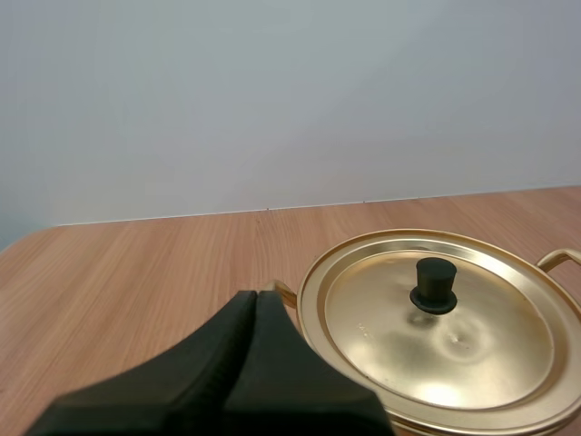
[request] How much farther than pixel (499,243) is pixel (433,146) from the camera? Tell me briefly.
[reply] Approximately 7.5 cm.
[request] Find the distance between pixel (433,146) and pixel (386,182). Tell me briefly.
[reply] About 7.8 cm.
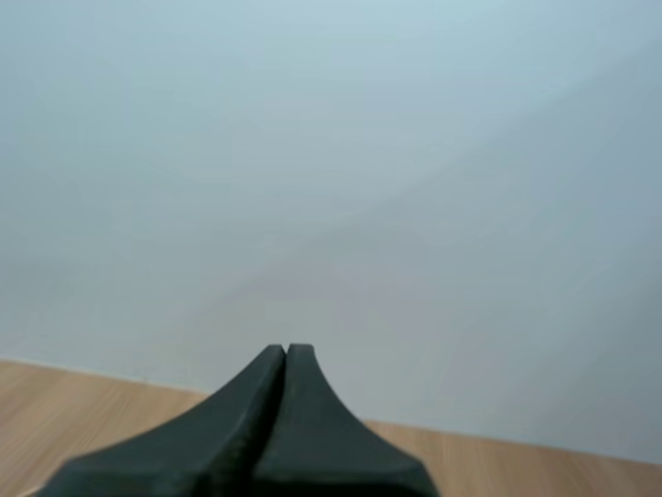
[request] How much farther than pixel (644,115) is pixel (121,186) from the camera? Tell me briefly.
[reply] Approximately 9.1 cm.
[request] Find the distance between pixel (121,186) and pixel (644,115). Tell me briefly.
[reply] About 56.4 cm.
